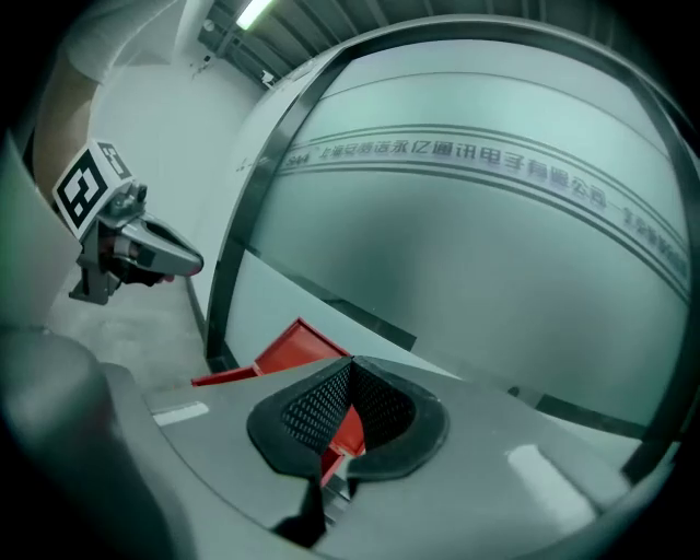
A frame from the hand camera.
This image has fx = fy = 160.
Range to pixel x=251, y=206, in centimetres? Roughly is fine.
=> 78 centimetres
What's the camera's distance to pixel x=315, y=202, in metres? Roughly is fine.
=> 0.58 metres
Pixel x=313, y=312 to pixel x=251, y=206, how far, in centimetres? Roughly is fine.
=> 70 centimetres
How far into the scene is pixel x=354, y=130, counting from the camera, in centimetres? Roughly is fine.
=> 54 centimetres
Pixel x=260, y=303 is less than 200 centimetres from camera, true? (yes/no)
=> yes
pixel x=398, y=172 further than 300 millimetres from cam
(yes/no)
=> yes
